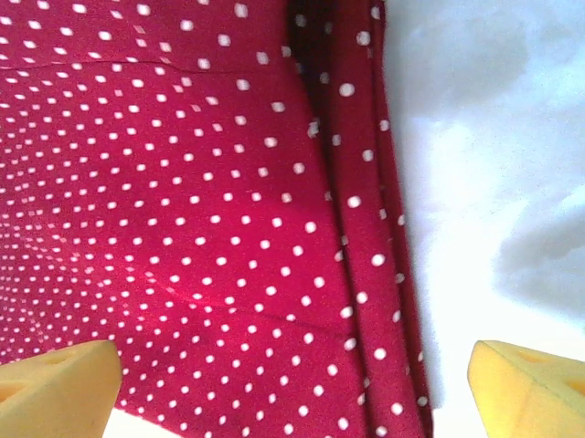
Would you say the cloth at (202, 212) is left or right of the gripper?
Answer:
left
Tell me the distance from the camera to the cloth. (Unit: inches) A rough figure will do. Don't use digits.
Answer:
six inches
